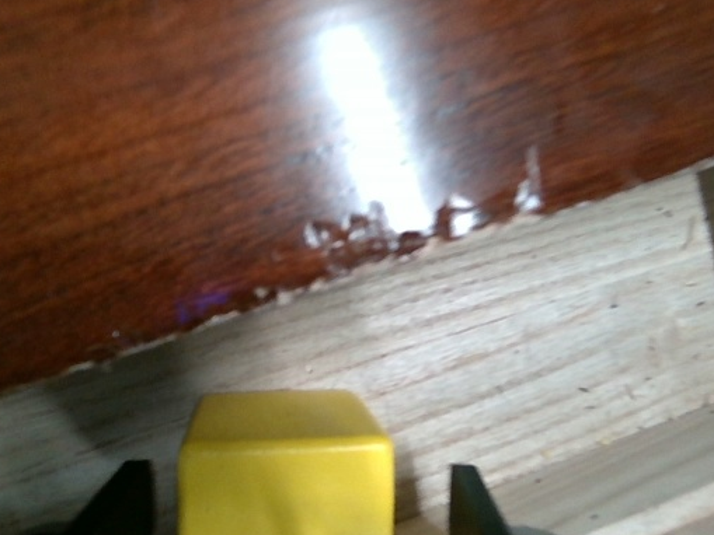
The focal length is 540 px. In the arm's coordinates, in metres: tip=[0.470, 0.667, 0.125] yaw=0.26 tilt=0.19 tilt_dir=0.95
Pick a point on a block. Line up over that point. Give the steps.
Block: pixel (285, 507)
Where the gripper would land: (305, 480)
Error right in the image ≈ -0.009 m
Error up in the image ≈ 0.013 m (measured parallel to the ground, though from here the point appears below the landing spot)
Image right, in the arm's axes = (cos(yaw), sin(yaw)) = (cos(0.26), sin(0.26)) = (0.966, 0.257)
Image up, in the arm's axes = (-sin(yaw), cos(yaw)) = (-0.257, 0.966)
Move = error right · image right + error up · image up = -0.009 · (0.966, 0.257) + 0.013 · (-0.257, 0.966) = (-0.012, 0.010) m
Goal = tip + move = (0.470, 0.667) + (-0.012, 0.010) = (0.458, 0.677) m
Distance to move = √((-0.012)² + 0.010²) = 0.016 m
Already lined up (within 0.02 m)? 0.016 < 0.02, so yes
